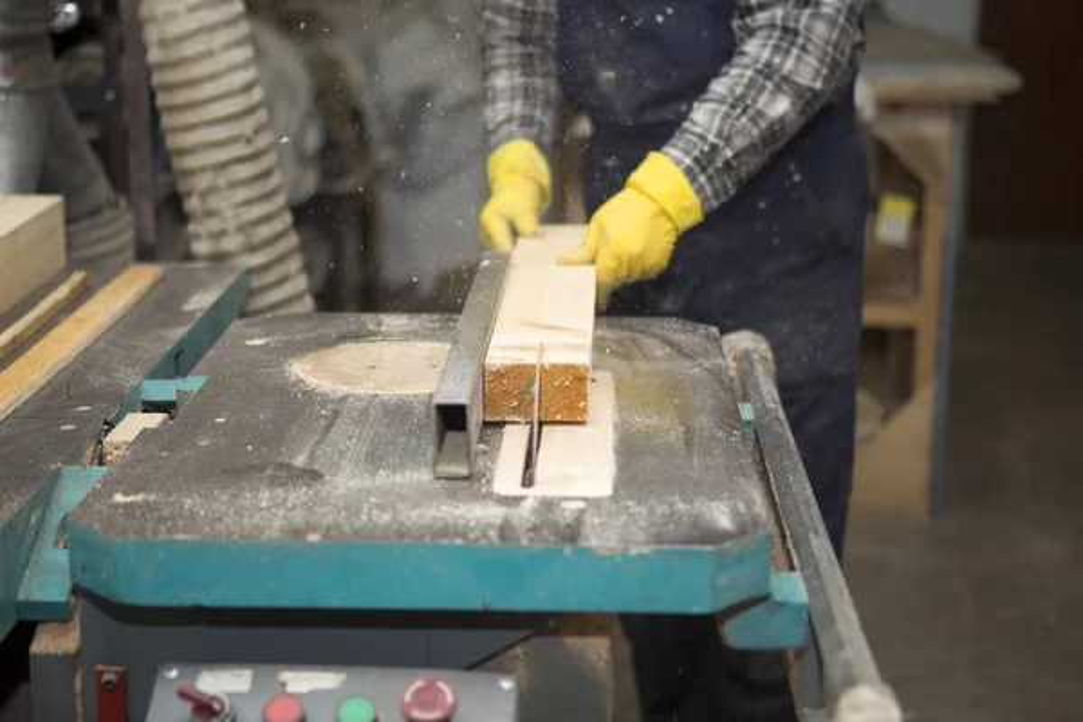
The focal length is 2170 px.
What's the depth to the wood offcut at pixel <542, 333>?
Approximately 7.0ft

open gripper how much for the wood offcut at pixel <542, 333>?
Approximately 0.3ft

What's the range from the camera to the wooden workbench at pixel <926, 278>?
Approximately 12.6ft

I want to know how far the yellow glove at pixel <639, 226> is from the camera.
Approximately 8.0ft

